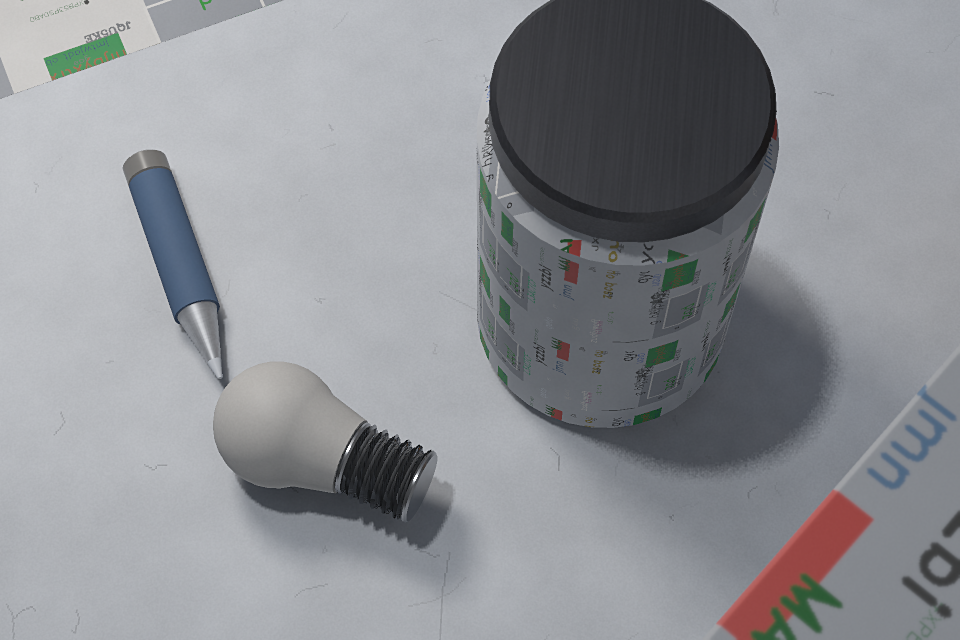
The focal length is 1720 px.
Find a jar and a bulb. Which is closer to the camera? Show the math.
Jar: at (618, 202), depth ≈ 46.5 cm
Bulb: at (315, 441), depth ≈ 55.2 cm
Depths: 46.5 < 55.2
Answer: jar
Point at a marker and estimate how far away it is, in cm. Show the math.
Pixel: (175, 251)
Opposite edges: (158, 272), (202, 257)
Size in the image = sqrt((202 - 158)^2 + (272 - 257)^2) = 46 px
Physical size ≈ 1.6 cm
Distance from the camera = focal length * physical size / size in the image = 1720 * 1.6 / 46 = 59.8 cm
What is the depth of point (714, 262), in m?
0.49
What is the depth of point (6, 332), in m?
0.61
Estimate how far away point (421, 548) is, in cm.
57.3
